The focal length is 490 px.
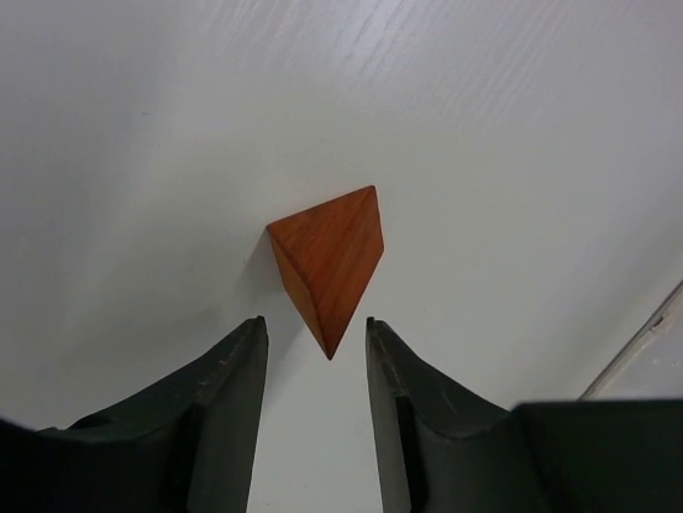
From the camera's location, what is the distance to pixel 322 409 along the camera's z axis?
0.220m

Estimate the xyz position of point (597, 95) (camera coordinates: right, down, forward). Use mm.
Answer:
(104, -65, 199)

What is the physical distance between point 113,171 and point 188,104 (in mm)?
28

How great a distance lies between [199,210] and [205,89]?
0.036 metres

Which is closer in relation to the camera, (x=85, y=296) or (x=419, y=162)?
(x=85, y=296)

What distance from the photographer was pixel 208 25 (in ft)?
0.419

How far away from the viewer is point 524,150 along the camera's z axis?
0.643ft

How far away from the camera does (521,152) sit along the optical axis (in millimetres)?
196

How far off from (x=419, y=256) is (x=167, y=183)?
0.103m

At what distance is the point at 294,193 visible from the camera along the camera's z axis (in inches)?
6.38

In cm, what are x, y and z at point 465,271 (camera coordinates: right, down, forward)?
(5.5, 0.7, 21.6)

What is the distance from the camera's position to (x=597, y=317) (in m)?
0.282

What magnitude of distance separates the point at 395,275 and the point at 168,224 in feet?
0.303

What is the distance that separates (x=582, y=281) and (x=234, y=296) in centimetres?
18.8

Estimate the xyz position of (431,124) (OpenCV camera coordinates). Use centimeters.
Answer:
(3.2, -4.6, 17.1)

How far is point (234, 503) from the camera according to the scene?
0.101 m

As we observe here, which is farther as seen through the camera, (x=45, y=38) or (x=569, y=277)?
(x=569, y=277)

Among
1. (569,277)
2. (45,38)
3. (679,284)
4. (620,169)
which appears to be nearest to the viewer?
(45,38)

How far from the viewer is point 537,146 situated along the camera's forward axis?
198 mm

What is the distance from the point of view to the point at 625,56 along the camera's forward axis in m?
0.195

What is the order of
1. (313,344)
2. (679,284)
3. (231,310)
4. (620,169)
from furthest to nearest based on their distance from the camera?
(679,284) → (620,169) → (313,344) → (231,310)

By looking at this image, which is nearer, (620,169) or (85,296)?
(85,296)

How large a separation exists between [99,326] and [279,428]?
0.312 ft
